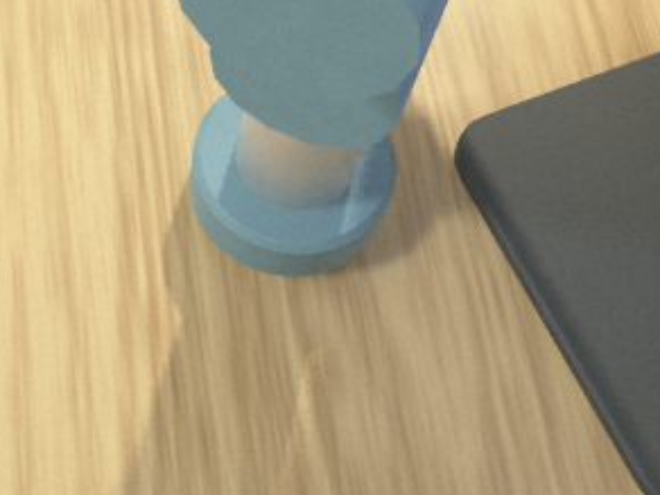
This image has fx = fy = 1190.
Estimate, in the real 3D scene, the distance from pixel column 588, row 392 to pixel column 428, row 258. Give it in inches.
3.8 inches

Estimate how far from the lens pixel column 432, row 55 is. Give it in inches.
25.7 inches

How far back from the lens is pixel column 588, row 392? Give it in inches.
22.8 inches

Quick one: depth of pixel column 516, row 109? Give it in inches.
25.0 inches

I'd like the distance from the camera to pixel column 609, row 105. Give it in inches.
25.3 inches

Depth order question: does pixel column 640, row 487 come after pixel column 410, row 84 going away from the camera? (Y/N)
Y

